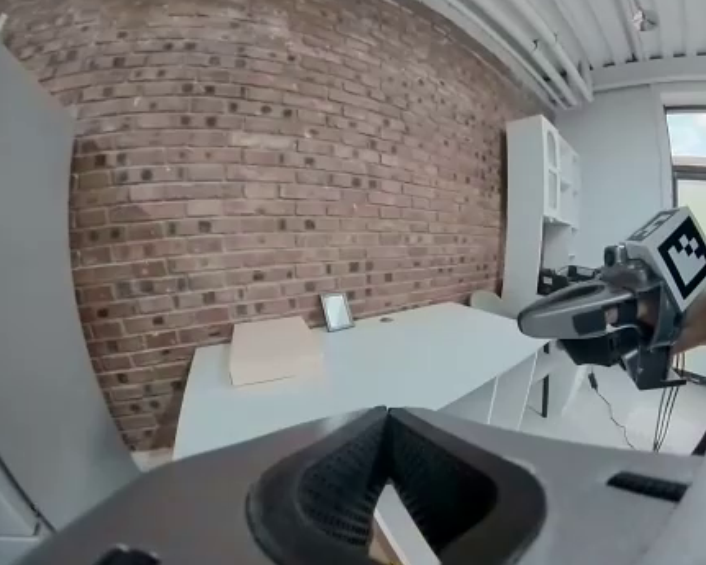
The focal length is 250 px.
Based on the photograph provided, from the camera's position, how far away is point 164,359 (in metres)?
0.725

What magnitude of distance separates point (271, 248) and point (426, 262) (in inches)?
29.32

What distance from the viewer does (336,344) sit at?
2.640ft

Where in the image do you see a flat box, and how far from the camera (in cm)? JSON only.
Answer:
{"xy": [271, 354], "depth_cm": 60.7}

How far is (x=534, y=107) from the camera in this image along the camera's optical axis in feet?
5.181

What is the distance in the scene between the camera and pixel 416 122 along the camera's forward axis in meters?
1.046

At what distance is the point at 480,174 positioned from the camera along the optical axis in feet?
4.302

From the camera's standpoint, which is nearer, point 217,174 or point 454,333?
point 217,174

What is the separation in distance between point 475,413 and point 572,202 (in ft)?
6.376

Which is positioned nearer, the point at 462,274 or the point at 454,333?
the point at 454,333

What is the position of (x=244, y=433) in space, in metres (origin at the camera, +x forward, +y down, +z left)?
(0.405, 0.277, 0.207)

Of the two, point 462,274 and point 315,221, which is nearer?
point 315,221

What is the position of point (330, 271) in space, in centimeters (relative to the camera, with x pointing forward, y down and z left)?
(97.0, -4.5, 9.0)

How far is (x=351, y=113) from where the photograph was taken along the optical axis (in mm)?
897

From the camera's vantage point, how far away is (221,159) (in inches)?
28.65

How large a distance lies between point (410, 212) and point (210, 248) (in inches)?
32.93

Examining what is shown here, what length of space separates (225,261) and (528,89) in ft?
8.542

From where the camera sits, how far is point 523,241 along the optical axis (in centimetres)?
132.8
